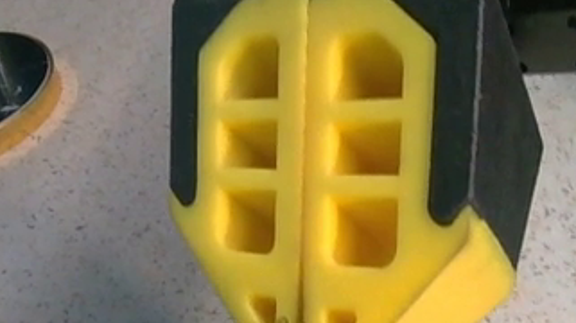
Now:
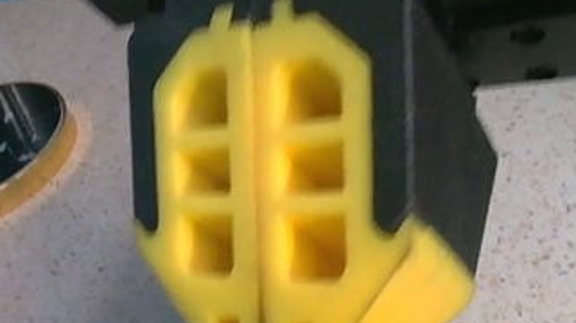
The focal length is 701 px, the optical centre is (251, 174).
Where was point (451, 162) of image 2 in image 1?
moved
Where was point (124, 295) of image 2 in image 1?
[102, 255]
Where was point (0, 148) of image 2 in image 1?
out of view
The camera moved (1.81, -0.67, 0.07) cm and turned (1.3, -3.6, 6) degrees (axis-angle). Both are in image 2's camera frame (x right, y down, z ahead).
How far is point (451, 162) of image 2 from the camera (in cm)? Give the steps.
Match in image 1: it moved, so can't triangulate
Depth ≈ 10.9 cm
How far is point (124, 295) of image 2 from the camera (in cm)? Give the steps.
Match in image 1: (102, 255)
Lens distortion: small
With the camera's turn undone = (102, 255) rotated by (-1.3, 3.6, -6) degrees = (157, 283)
Disparity in x = 157 − 124 = 33 px
Pixels from centre = 157 − 251 = -94 px
Depth = (focal length × move right − pixels from centre × move ahead) ÷ disparity = (701 × 1.81 − (-94) × 0.07) ÷ 33 = (1268.81 − (-6.58)) ÷ 33 = 1275.39 ÷ 33 = 38.6 cm
